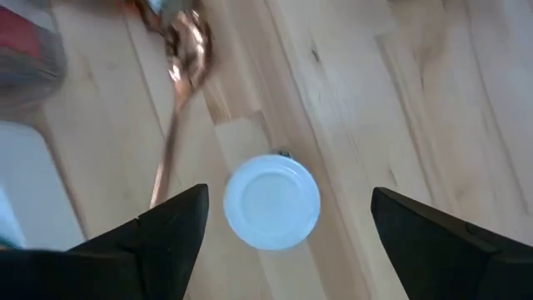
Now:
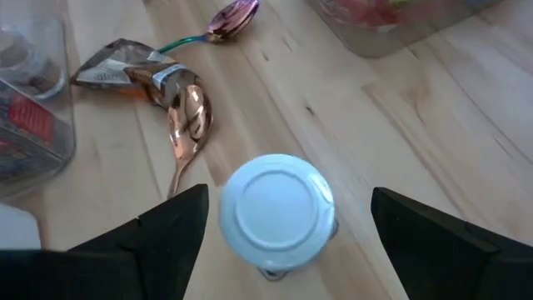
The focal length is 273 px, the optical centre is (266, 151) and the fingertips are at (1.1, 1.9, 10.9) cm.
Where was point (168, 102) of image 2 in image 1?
[165, 27]
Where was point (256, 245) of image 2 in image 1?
[254, 233]
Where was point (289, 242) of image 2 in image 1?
[282, 233]
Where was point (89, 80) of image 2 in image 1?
out of view
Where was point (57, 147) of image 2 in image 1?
[48, 64]
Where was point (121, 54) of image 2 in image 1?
out of view
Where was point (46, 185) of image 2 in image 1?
[43, 102]
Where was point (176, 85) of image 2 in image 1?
[175, 18]
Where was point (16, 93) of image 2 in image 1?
out of view
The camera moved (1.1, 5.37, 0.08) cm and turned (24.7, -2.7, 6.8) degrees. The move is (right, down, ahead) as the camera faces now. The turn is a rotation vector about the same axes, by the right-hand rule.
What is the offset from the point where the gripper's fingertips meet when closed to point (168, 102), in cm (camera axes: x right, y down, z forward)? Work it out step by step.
In image 1: (165, 27)
Lens distortion: small
With the camera's turn undone = (165, 27) rotated by (-24.7, 2.7, -6.8) degrees = (181, 163)
Shift in y = 163 - 102 = 61 px
Pixels from centre = 163 - 151 = 12 px
Depth = (focal length × move down - pixels from centre × move ahead) / shift = (273 × 5.37 - 12 × 0.08) / 61 = (1466.01 - 0.96) / 61 = 1465.05 / 61 = 24.0 cm
Right of the camera = (x - centre x) × depth / focal length = (168 - 266) × 24.0 / 273 = -8.6 cm
Down from the camera = (y - centre y) × depth / focal length = (102 - 151) × 24.0 / 273 = -4.3 cm
From the fingertips = (right, down, depth) - fingertips = (-8.6, -4.3, 24.0) - (1.1, 1.9, 10.9) = (-9.7, -6.2, 13.1) cm
Would closing now pinch that exact spot? no
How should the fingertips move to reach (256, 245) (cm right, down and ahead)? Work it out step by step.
In image 1: (254, 233)
Lens distortion: small
With the camera's turn undone = (254, 233) rotated by (-24.7, 2.7, -6.8) degrees = (286, 392)
Shift in y = 392 - 245 = 147 px
Pixels from centre = 392 - 151 = 241 px
Depth = (focal length × move down - pixels from centre × move ahead) / shift = (273 × 5.37 - 241 × 0.08) / 147 = (1466.01 - 19.28) / 147 = 1446.73 / 147 = 9.8 cm
Right of the camera = (x - centre x) × depth / focal length = (256 - 266) × 9.8 / 273 = -0.4 cm
Down from the camera = (y - centre y) × depth / focal length = (245 - 151) × 9.8 / 273 = 3.4 cm
From the fingertips = (right, down, depth) - fingertips = (-0.4, 3.4, 9.8) - (1.1, 1.9, 10.9) = (-1.5, 1.5, -1.1) cm
Would closing now pinch that exact spot? maybe
